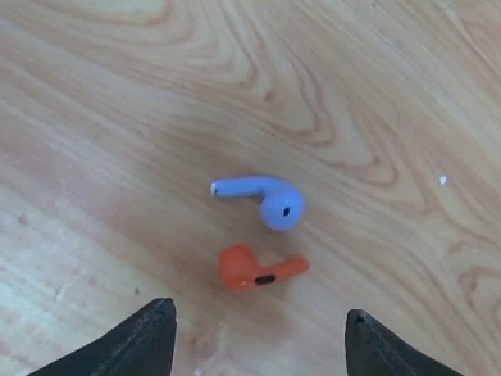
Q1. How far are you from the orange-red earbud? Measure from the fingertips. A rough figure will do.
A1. Something like 3 centimeters.

